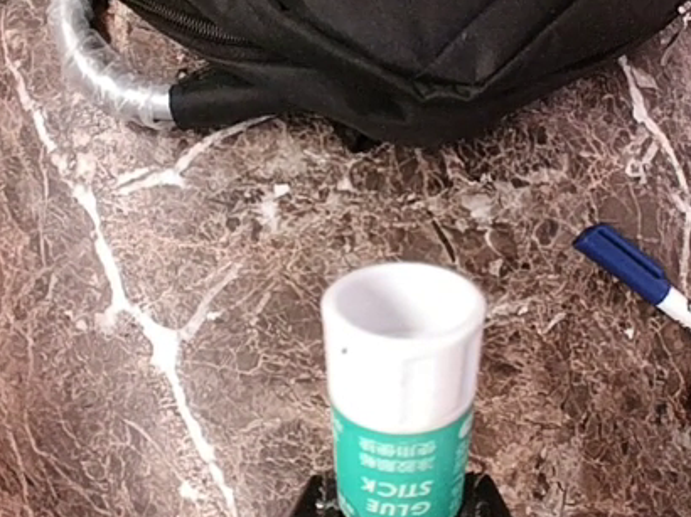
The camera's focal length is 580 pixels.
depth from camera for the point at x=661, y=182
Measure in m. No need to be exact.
0.21
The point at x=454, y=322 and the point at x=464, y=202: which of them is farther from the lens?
point at x=464, y=202
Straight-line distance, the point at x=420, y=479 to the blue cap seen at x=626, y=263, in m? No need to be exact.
0.16
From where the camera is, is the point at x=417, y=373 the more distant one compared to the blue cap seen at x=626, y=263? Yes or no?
no
